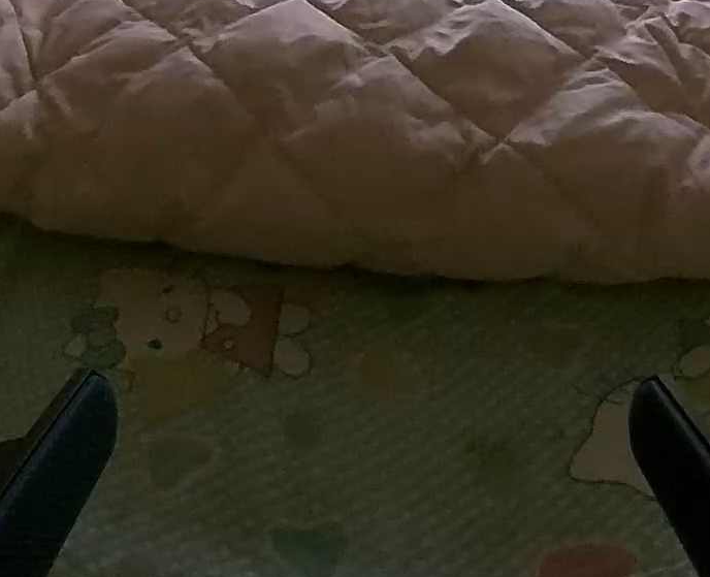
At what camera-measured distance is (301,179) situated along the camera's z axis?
26.6 centimetres

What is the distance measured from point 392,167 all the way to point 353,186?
18mm

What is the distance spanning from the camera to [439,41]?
28.3 centimetres

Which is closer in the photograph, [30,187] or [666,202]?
[666,202]

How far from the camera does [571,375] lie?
0.255 metres

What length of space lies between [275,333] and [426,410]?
7.7cm

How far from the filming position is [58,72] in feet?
1.003

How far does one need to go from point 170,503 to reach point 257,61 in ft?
0.645

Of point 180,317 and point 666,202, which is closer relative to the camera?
point 666,202

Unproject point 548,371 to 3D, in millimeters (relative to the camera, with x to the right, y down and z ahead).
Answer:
(81, 36, 258)

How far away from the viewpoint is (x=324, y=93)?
0.270m

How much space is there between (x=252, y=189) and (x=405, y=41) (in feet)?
0.340

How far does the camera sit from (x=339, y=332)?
28.3cm

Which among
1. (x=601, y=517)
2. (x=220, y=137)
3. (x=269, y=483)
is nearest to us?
(x=601, y=517)

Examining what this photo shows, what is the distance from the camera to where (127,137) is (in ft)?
0.905

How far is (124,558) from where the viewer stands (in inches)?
8.59

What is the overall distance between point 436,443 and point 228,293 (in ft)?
0.405

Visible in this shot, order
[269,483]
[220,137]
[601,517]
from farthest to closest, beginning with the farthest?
[220,137] > [269,483] > [601,517]

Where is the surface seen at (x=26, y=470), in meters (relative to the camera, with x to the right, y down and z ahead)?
(-0.049, 0.029, 0.083)

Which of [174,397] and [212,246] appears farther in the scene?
[212,246]

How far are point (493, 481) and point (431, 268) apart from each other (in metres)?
0.099

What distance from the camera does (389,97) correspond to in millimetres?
265

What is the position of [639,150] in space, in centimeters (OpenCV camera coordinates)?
(11.9, -5.5, 24.1)
